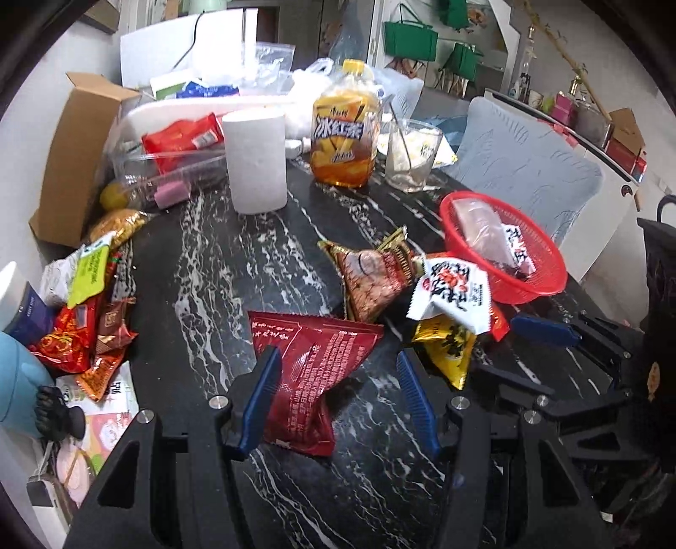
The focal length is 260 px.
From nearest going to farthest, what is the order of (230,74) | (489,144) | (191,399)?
(191,399), (230,74), (489,144)

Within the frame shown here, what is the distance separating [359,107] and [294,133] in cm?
23.2

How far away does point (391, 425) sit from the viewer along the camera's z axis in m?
0.166

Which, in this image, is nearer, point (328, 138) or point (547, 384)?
point (547, 384)

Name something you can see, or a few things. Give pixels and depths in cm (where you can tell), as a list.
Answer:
- black marble table [220, 270]: 25.0 cm
- cardboard box [70, 165]
- basket [530, 292]: 19.1 cm
- tea bottle [344, 135]: 31.9 cm
- paper roll [256, 163]: 26.8 cm
- glass [412, 154]

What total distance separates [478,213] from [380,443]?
0.229 metres

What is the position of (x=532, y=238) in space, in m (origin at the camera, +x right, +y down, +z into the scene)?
(0.271, -0.066, 0.280)

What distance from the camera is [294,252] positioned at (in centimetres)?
27.7

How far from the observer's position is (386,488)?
0.134m

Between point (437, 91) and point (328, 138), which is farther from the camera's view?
point (437, 91)

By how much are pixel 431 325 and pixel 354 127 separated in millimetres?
279

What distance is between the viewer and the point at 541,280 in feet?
0.818

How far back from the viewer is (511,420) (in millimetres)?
64

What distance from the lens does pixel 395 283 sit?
19.8 cm

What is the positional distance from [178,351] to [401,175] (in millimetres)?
384

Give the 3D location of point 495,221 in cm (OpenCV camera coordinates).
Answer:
(16.4, -6.7, 22.7)

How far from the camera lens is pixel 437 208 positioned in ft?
1.225

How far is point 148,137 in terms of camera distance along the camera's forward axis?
291mm
